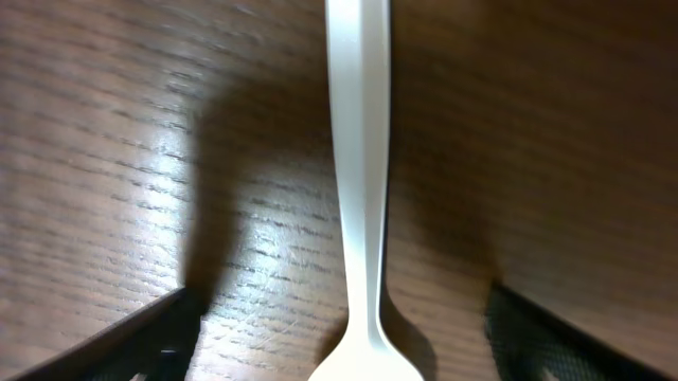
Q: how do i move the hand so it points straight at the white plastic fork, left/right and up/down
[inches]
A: right 0.3, then down 0.6
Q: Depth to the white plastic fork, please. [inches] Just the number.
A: 3.9
